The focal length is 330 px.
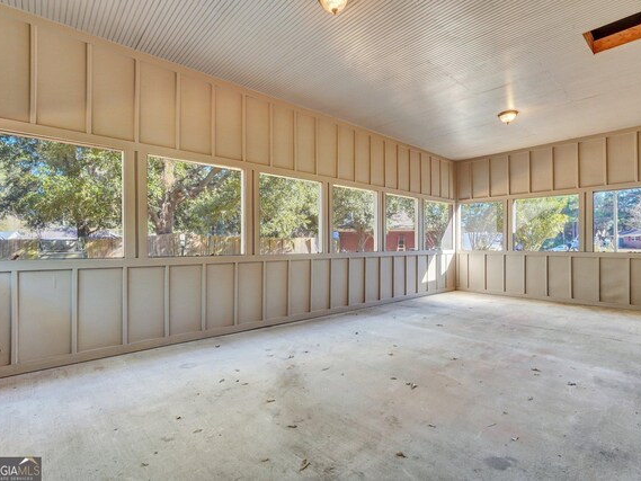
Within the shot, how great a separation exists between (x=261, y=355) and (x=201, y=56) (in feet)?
13.0

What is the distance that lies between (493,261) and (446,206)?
6.51 ft

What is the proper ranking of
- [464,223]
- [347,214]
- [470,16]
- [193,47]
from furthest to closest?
[464,223], [347,214], [193,47], [470,16]

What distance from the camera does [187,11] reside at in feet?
11.8

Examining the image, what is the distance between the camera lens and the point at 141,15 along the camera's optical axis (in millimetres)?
3672

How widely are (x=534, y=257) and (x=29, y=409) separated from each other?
9396mm

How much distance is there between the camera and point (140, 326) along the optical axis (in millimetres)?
4381

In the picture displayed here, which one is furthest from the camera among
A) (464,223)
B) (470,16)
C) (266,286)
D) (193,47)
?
(464,223)

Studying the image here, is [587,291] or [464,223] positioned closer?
[587,291]

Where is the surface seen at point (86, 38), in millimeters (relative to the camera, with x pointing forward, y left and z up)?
(4008, 2753, 2376)

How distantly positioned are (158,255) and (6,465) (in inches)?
107

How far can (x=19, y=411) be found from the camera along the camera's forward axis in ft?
9.20

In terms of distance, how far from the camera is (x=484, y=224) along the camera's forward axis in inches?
360

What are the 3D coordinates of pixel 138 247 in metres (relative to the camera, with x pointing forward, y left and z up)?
(4.36, 2.34, -0.09)

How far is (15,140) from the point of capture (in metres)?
3.71

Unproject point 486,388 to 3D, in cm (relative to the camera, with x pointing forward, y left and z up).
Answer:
(312, -158, -140)

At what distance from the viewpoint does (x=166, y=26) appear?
3.85 m

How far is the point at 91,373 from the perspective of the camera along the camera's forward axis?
3.63 m

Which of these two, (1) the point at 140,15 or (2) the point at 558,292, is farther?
(2) the point at 558,292

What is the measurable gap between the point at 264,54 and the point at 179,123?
59.3 inches

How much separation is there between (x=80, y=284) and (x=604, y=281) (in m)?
9.53

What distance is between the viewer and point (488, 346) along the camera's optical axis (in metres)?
4.41
